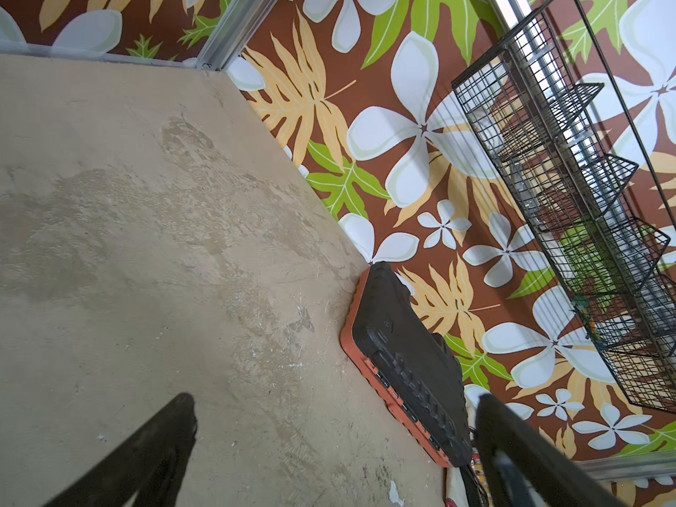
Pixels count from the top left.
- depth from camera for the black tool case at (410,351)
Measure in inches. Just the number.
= 16.6
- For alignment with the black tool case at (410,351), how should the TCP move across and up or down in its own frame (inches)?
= 4.5 to the right / 8.9 down
